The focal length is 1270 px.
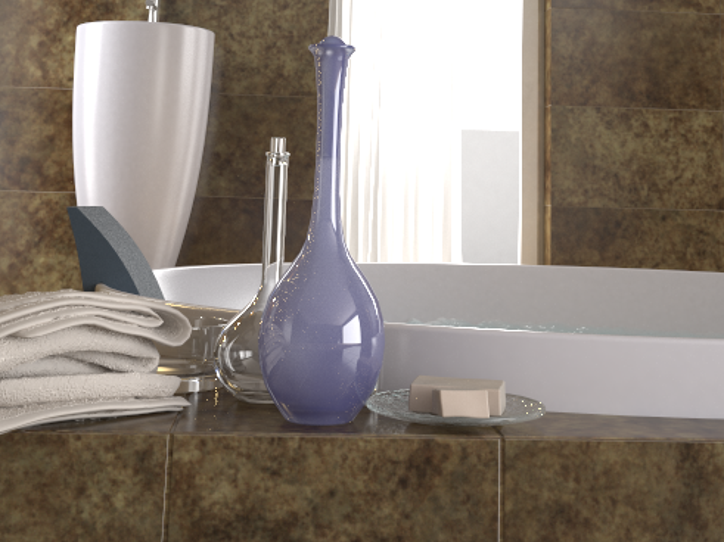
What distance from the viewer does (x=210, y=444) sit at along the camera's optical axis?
1358 millimetres

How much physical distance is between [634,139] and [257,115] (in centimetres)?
136

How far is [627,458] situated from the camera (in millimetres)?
1387

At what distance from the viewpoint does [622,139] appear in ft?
15.1

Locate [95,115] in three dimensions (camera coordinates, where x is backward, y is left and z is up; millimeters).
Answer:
(-4091, 852, 488)

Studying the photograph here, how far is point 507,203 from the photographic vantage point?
7195 mm

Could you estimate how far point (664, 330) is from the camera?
3108mm

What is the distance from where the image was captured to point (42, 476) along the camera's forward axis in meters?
1.35

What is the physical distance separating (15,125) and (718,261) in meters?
2.53

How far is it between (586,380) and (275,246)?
391 millimetres

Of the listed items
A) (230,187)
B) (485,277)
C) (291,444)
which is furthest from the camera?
(230,187)

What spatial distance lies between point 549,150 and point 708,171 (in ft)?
1.91

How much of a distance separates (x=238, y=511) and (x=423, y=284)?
184 cm

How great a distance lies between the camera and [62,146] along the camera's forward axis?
14.7ft

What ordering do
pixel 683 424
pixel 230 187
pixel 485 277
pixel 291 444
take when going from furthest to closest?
pixel 230 187, pixel 485 277, pixel 683 424, pixel 291 444

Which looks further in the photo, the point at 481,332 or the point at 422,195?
the point at 422,195

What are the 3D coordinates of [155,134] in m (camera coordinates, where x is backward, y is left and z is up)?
(-4.09, 0.66, 0.43)

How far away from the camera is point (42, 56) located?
446 cm

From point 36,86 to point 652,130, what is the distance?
2.20 meters

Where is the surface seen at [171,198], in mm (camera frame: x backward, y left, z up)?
(-4164, 608, 233)

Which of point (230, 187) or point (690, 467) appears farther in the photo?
point (230, 187)

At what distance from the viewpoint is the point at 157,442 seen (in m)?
1.35

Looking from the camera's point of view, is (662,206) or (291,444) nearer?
(291,444)
